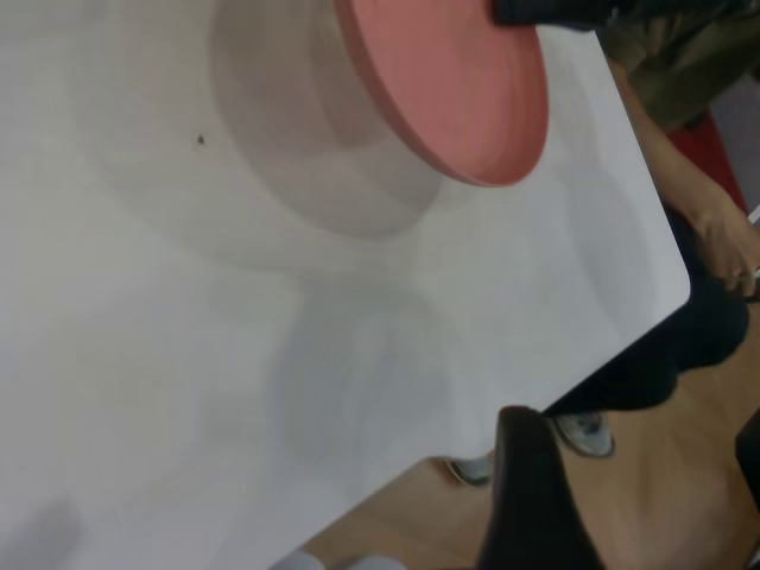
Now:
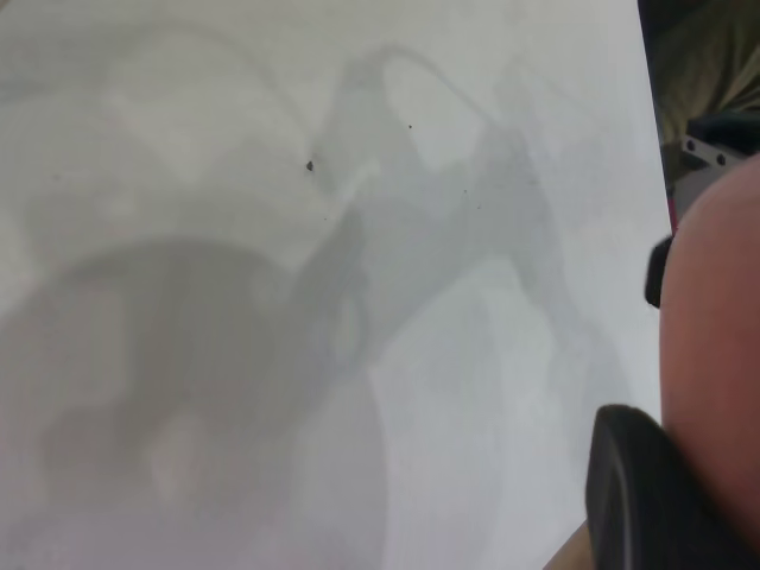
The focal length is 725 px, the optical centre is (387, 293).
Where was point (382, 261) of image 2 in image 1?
[282, 203]
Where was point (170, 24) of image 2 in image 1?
[62, 55]
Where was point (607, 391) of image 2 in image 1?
[562, 294]
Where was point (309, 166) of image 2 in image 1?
[200, 140]
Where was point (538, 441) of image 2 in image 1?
[477, 338]
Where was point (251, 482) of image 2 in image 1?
[176, 369]
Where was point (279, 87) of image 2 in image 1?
[163, 84]
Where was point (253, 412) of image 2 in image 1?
[171, 319]
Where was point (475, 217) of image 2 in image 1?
[379, 159]
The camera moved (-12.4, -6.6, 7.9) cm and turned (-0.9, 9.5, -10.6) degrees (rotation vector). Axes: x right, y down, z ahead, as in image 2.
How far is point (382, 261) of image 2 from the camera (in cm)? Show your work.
Same point in image 1: (282, 203)
Lens distortion: small
Corrected for the turn = (282, 203) rotated by (0.9, -9.5, 10.6) degrees = (176, 158)
Shift in x = 176 - 382 = -206 px
Pixels from centre = 176 - 387 = -211 px
Depth = (focal length · move right - pixels from centre · move ahead) / shift = (725 · (-12.4) - (-211) · 7.9) / (-206) = (-8990 - (-1666.9)) / (-206) = -7323.1 / (-206) = 35.5 cm
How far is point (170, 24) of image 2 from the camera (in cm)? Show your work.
Same point in image 1: (62, 55)
Lens distortion: small
Corrected for the turn = (62, 55) rotated by (0.9, -9.5, 10.6) degrees = (-40, -53)
Shift in x = -40 - 170 = -210 px
Pixels from centre = -40 - 387 = -427 px
Depth = (focal length · move right - pixels from centre · move ahead) / shift = (725 · (-12.4) - (-427) · 7.9) / (-210) = (-8990 - (-3373.3)) / (-210) = -5616.7 / (-210) = 26.7 cm
